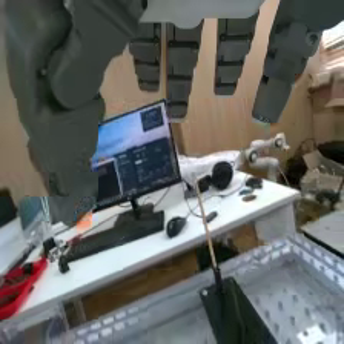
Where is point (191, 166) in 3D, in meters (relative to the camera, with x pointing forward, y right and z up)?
(1.117, 0.089, 0.019)

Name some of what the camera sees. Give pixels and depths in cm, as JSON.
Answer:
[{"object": "monitor", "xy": [139, 154], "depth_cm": 104.7}]

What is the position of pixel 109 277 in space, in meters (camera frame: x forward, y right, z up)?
(0.681, -0.210, -0.260)

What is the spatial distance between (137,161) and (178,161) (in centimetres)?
22.3

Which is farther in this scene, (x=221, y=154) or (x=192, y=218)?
(x=221, y=154)

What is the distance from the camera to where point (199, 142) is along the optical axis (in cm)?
264.3

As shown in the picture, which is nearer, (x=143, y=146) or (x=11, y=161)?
(x=143, y=146)

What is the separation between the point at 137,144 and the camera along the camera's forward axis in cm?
104.7

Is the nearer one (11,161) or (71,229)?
(71,229)

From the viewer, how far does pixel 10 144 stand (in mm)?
2520

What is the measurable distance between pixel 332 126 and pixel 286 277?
10.098ft

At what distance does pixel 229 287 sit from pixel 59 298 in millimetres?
559

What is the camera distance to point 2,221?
1.095m

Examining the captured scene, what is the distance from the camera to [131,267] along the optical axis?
692mm

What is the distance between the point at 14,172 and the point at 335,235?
10.233ft

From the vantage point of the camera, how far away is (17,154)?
2540mm

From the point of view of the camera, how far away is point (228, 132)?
2698 millimetres

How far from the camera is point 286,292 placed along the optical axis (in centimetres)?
33.4
